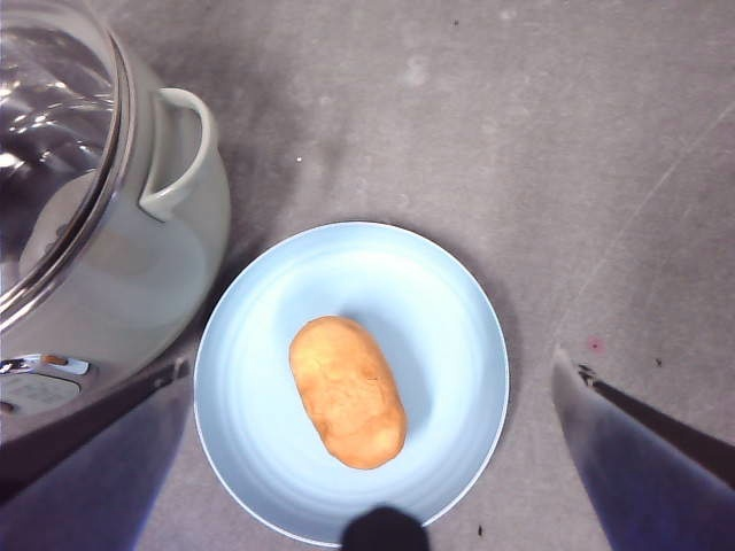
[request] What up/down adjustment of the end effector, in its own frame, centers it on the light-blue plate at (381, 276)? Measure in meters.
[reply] The up/down move of the end effector in its own frame that lines it up with the light-blue plate at (381, 276) is 0.059 metres down.
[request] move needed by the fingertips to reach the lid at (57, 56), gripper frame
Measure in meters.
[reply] Move the gripper 0.202 metres to the left, 0.082 metres up and 0.242 metres forward.
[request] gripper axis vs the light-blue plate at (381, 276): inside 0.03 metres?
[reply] Nope
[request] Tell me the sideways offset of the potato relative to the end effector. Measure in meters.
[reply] From here, 0.020 metres to the left.
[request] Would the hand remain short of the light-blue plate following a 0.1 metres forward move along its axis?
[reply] Yep
